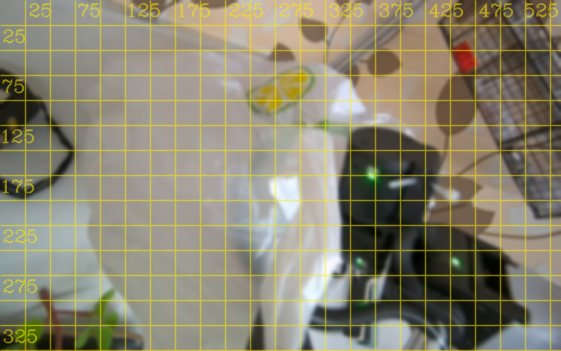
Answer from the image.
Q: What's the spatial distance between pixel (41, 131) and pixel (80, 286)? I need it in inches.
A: about 6.5 in
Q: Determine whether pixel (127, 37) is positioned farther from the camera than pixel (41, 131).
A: yes
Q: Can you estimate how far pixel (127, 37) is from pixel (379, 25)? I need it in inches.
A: about 23.5 in
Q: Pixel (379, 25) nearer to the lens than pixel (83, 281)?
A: no
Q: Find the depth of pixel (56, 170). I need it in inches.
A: about 10.0 in
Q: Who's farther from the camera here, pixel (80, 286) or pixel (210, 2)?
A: pixel (210, 2)
